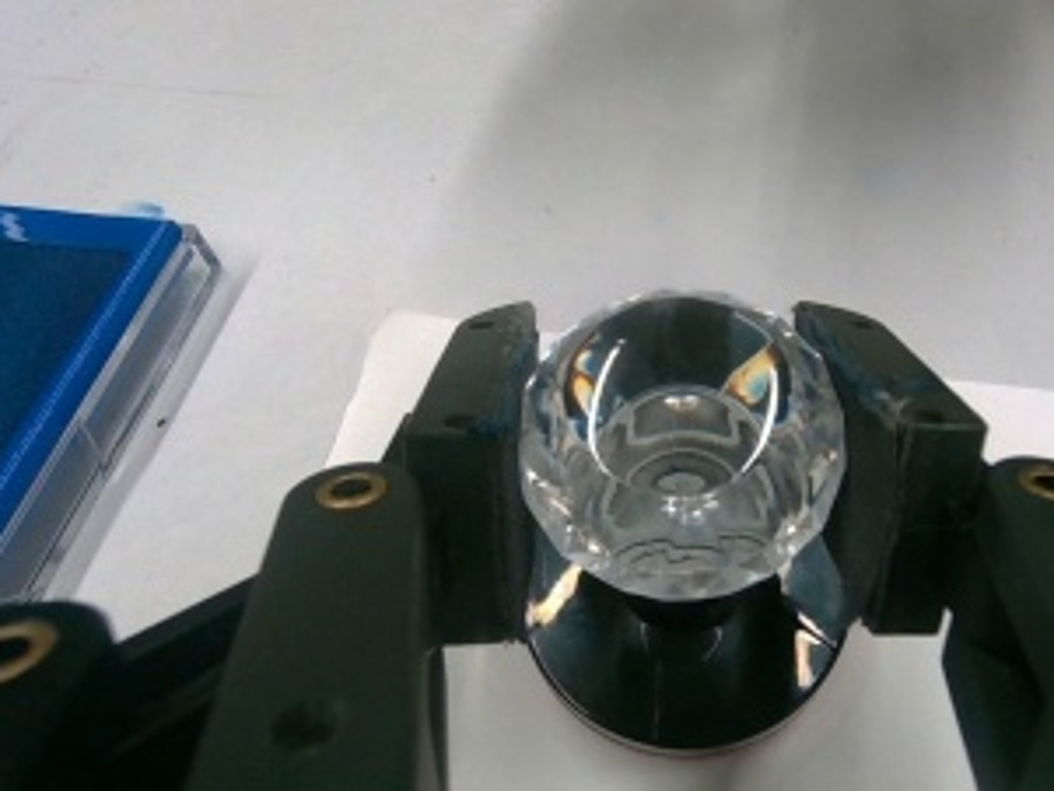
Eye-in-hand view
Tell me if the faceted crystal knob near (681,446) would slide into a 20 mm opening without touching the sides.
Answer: no
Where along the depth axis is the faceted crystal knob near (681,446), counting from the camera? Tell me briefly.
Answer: The camera is separated from the faceted crystal knob near (681,446) by 8.6 cm.
